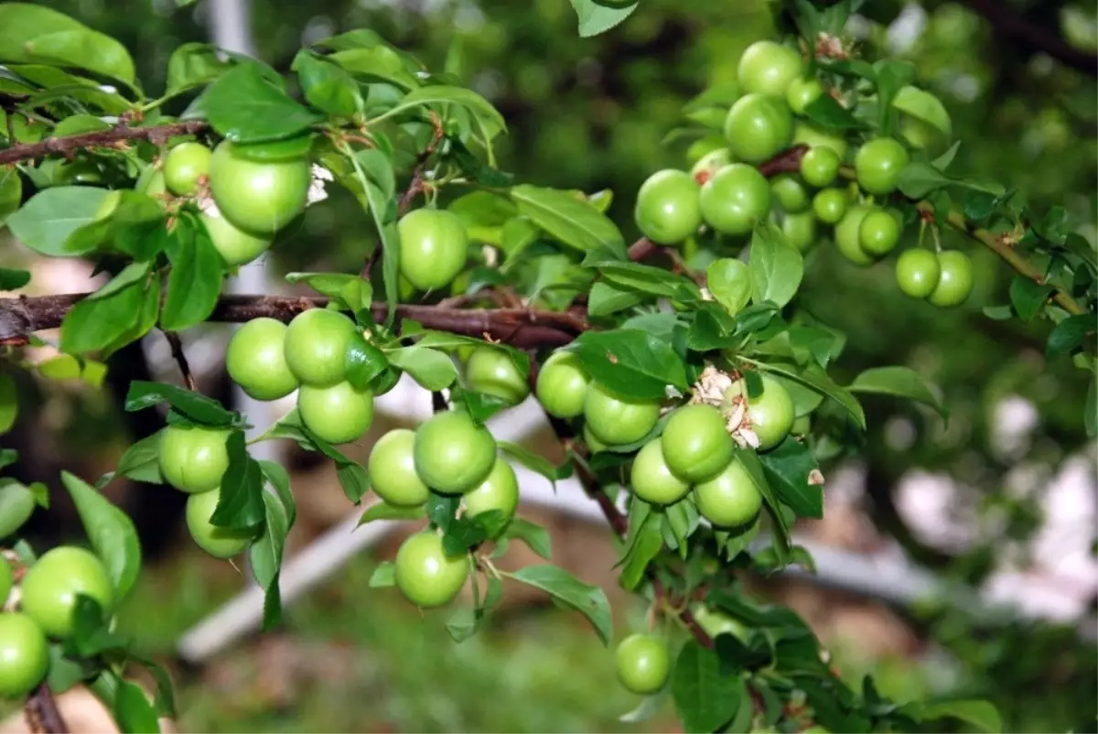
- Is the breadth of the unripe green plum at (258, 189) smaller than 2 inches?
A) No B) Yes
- B
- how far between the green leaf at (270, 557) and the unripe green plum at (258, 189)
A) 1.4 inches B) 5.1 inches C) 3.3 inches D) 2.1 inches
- B
